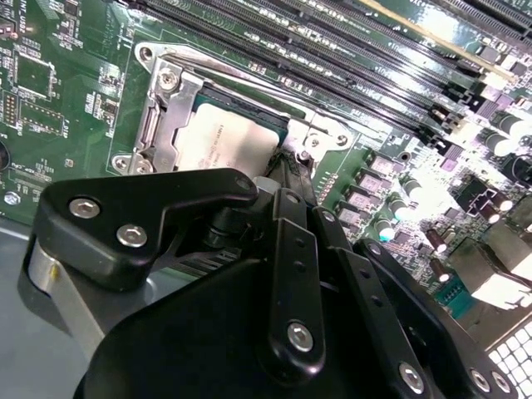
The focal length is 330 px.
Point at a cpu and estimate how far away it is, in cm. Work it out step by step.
Pixel: (223, 141)
Edge pixels: (180, 132), (266, 162)
Size in the image = sqrt((266 - 180)^2 + (162 - 132)^2) = 91 px
Actual size: about 4.2 cm
Depth = focal length * actual size / size in the image = 330 * 4.2 / 91 = 15.2 cm
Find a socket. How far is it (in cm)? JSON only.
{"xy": [159, 109], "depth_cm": 14.7}
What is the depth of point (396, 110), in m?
0.146
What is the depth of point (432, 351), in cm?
9.2
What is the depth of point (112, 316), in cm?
6.8
